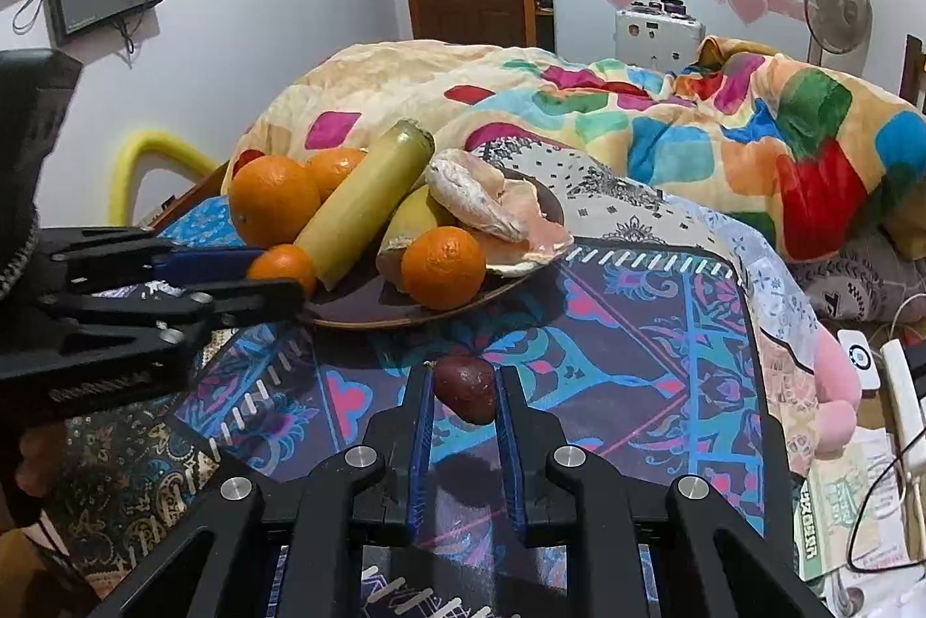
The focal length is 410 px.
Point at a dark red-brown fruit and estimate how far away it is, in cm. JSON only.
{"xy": [464, 389], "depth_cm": 11.1}
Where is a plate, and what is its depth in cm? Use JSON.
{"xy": [404, 319], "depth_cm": 17.4}
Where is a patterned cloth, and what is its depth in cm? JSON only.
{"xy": [635, 319], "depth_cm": 19.0}
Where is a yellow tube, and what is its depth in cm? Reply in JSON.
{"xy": [141, 150], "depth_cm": 95.5}
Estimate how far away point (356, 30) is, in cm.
199.0
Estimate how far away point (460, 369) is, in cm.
11.5
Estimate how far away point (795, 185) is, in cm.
36.1
